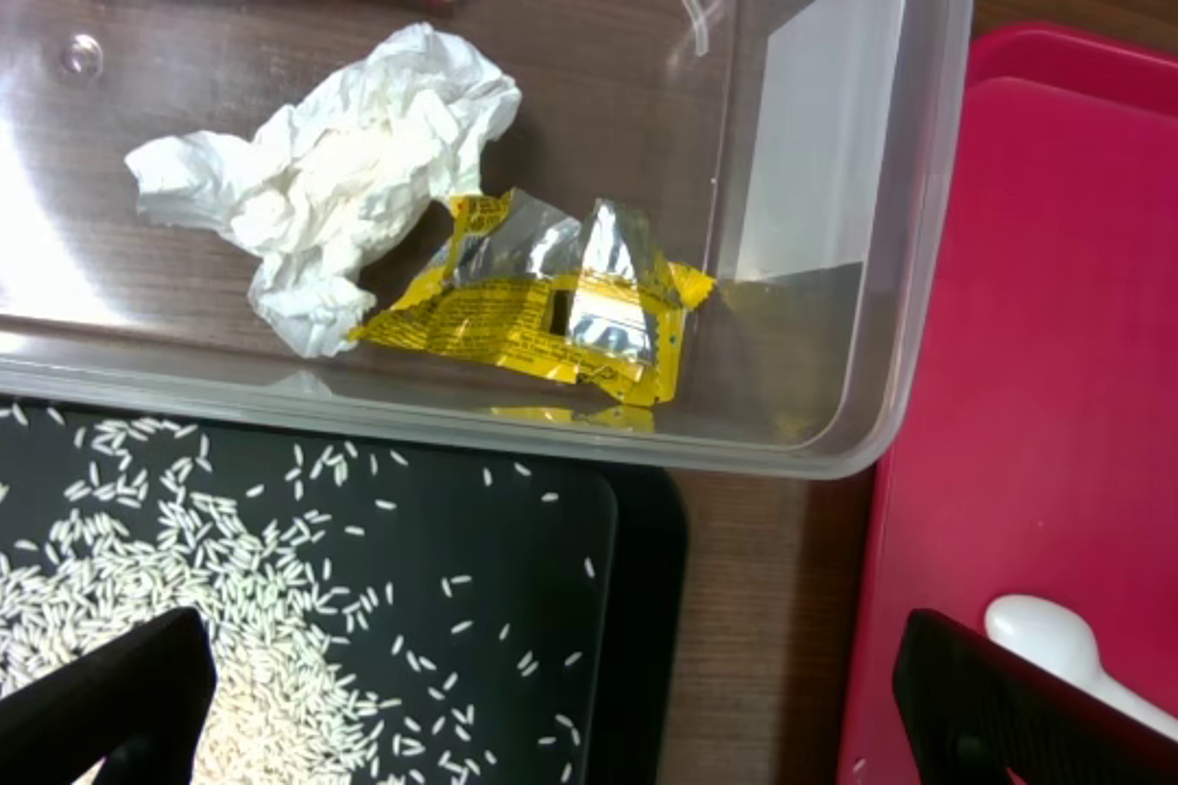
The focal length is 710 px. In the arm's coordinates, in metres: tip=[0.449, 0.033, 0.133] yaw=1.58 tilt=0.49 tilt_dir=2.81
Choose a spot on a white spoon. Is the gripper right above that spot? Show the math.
White spoon: pixel (1035, 629)
Where the gripper would land: (481, 500)
Error right in the picture: about 0.213 m
Error up in the picture: about -0.054 m
Picture right, in the arm's axes = (cos(yaw), sin(yaw)) = (cos(1.58), sin(1.58)) = (-0.009, 1.000)
Picture up, in the arm's axes = (-sin(yaw), cos(yaw)) = (-1.000, -0.009)
Move = error right * picture right + error up * picture up = 0.213 * (-0.009, 1.000) + (-0.054) * (-1.000, -0.009) = (0.052, 0.213) m
Target = tip + move = (0.449, 0.033) + (0.052, 0.213) = (0.501, 0.246) m
Length of the move = sqrt(0.052^2 + 0.213^2) = 0.219 m
Lined up (within 0.02 m)? 0.219 >= 0.02, so no
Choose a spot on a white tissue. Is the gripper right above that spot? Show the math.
White tissue: pixel (313, 195)
Where the gripper would land: (481, 500)
Error right in the picture: about -0.048 m
Error up in the picture: about 0.088 m
Picture right, in the arm's axes = (cos(yaw), sin(yaw)) = (cos(1.58), sin(1.58)) = (-0.009, 1.000)
Picture up, in the arm's axes = (-sin(yaw), cos(yaw)) = (-1.000, -0.009)
Move = error right * picture right + error up * picture up = -0.048 * (-0.009, 1.000) + 0.088 * (-1.000, -0.009) = (-0.088, -0.049) m
Target = tip + move = (0.449, 0.033) + (-0.088, -0.049) = (0.361, -0.016) m
Length of the move = sqrt((-0.088)^2 + (-0.049)^2) = 0.101 m
Lined up (within 0.02 m)? 0.101 >= 0.02, so no
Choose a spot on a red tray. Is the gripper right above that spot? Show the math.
Red tray: pixel (1070, 467)
Where the gripper would land: (481, 500)
Error right in the picture: about 0.233 m
Error up in the picture: about 0.007 m
Picture right, in the arm's axes = (cos(yaw), sin(yaw)) = (cos(1.58), sin(1.58)) = (-0.009, 1.000)
Picture up, in the arm's axes = (-sin(yaw), cos(yaw)) = (-1.000, -0.009)
Move = error right * picture right + error up * picture up = 0.233 * (-0.009, 1.000) + 0.007 * (-1.000, -0.009) = (-0.009, 0.233) m
Target = tip + move = (0.449, 0.033) + (-0.009, 0.233) = (0.440, 0.266) m
Length of the move = sqrt((-0.009)^2 + 0.233^2) = 0.233 m
Lined up (within 0.02 m)? 0.233 >= 0.02, so no
